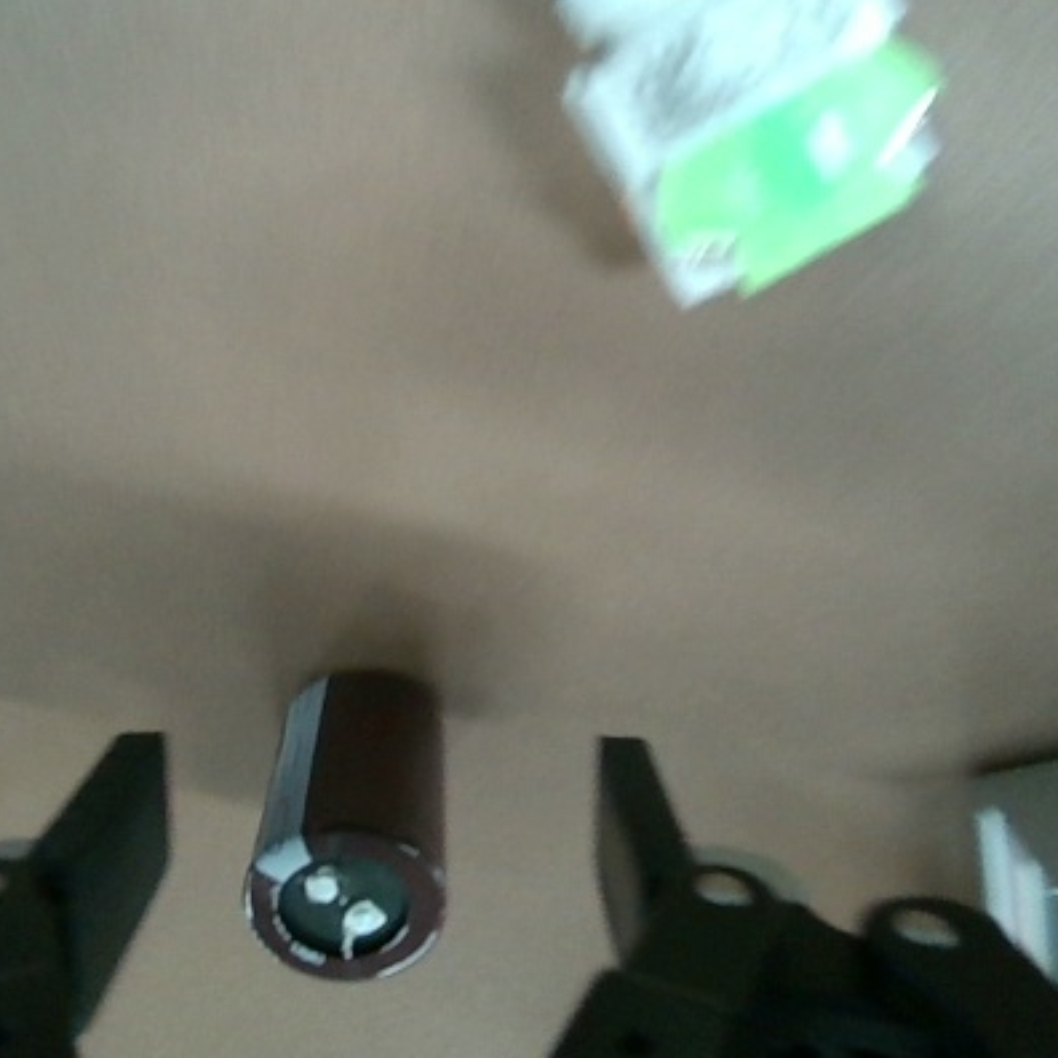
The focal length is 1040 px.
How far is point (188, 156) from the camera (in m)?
0.155
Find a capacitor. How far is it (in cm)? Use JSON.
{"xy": [343, 883], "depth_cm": 14.8}
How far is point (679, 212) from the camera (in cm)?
12.6
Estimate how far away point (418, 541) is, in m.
0.176
